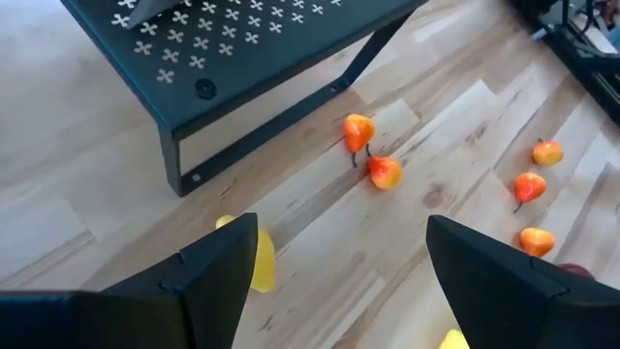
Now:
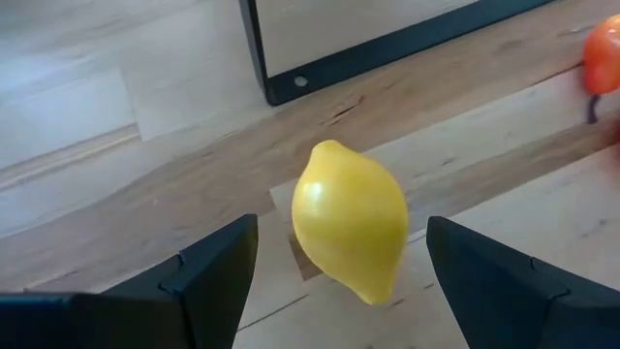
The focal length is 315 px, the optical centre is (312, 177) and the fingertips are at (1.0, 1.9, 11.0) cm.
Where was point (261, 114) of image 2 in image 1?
[175, 203]
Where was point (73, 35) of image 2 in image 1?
[15, 177]
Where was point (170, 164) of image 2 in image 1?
[122, 251]
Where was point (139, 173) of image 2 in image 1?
[101, 262]
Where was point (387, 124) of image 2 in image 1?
[253, 191]
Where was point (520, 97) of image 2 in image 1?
[320, 160]
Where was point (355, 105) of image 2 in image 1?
[232, 184]
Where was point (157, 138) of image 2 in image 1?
[108, 236]
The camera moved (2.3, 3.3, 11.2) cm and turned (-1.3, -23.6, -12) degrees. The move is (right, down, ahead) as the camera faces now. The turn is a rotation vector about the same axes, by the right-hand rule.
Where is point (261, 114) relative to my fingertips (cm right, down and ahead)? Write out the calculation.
In image 1: (175, 203)
Lens distortion: small
Corrected for the turn = (175, 203) rotated by (1.3, 23.6, 12) degrees = (310, 180)
Shift in y = 180 - 114 = 66 px
Pixels from centre = 180 - 177 = 3 px
Depth = (focal length × move down - pixels from centre × move ahead) / shift = (315 × 3.3 - 3 × 11.2) / 66 = (1039.5 - 33.6) / 66 = 1005.9 / 66 = 15.2 cm
Right of the camera = (x - centre x) × depth / focal length = (261 - 312) × 15.2 / 315 = -2.5 cm
Down from the camera = (y - centre y) × depth / focal length = (114 - 177) × 15.2 / 315 = -3.0 cm
From the fingertips = (right, down, depth) - fingertips = (-2.5, -3.0, 15.2) - (1.0, 1.9, 11.0) = (-3.5, -4.9, 4.2) cm
Is that point where the fingertips would close? no
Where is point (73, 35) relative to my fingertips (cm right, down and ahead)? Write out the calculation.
In image 1: (15, 177)
Lens distortion: small
Corrected for the turn = (15, 177) rotated by (1.3, 23.6, 12) degrees = (203, 134)
Shift in x = 203 - 73 = 130 px
Pixels from centre = 203 - 312 = -109 px
Depth = (focal length × move right - pixels from centre × move ahead) / shift = (315 × 2.3 - (-109) × 11.2) / 130 = (724.5 - (-1220.8)) / 130 = 1945.3 / 130 = 15.0 cm
Right of the camera ≈ -11.6 cm
Down from the camera ≈ -6.8 cm
From the fingertips = (right, down, depth) - fingertips = (-11.6, -6.8, 15.0) - (1.0, 1.9, 11.0) = (-12.6, -8.7, 4.0) cm
Is that point where the fingertips would close? no
